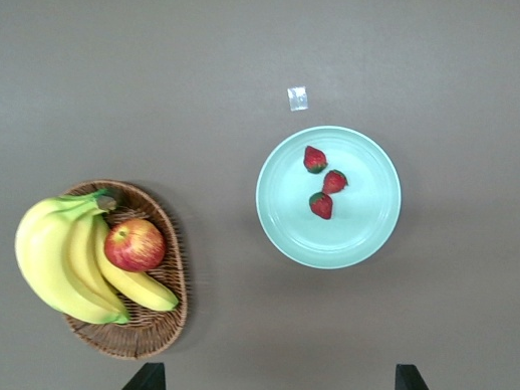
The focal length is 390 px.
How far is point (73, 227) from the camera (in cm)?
50.6
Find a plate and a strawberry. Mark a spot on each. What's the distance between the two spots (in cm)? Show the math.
Plate: pixel (366, 208), depth ≈ 54.9 cm
Strawberry: pixel (315, 161), depth ≈ 52.2 cm
Difference in the image plane ≈ 9.6 cm
Depth difference = 54.9 - 52.2 = 2.7 cm
Distance = √(difference in the image plane² + depth difference²) = √(9.6² + 2.7²) = 10.0 cm
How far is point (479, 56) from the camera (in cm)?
50.0
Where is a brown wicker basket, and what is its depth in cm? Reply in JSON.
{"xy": [150, 332], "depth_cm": 61.0}
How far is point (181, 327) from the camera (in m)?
0.586
